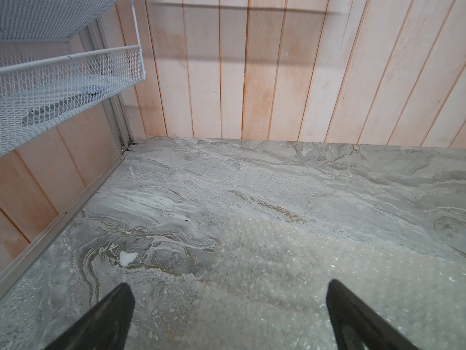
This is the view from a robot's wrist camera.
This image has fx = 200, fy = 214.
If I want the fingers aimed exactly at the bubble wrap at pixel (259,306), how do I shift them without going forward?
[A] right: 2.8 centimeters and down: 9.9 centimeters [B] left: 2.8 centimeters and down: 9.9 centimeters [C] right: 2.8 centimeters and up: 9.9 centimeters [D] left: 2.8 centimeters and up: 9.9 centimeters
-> A
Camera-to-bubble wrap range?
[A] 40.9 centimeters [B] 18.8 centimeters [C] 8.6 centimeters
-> B
